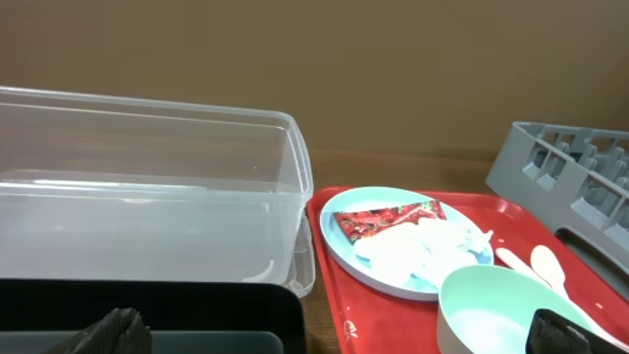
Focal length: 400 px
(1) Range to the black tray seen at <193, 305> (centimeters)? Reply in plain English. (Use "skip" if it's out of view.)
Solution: It's 28.9 cm away.
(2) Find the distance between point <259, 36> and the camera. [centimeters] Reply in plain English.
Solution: Maybe 54.6 cm.
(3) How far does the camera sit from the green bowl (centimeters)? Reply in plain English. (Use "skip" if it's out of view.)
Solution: About 32.1 cm from the camera.
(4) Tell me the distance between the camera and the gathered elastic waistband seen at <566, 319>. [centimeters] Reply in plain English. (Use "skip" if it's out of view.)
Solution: skip
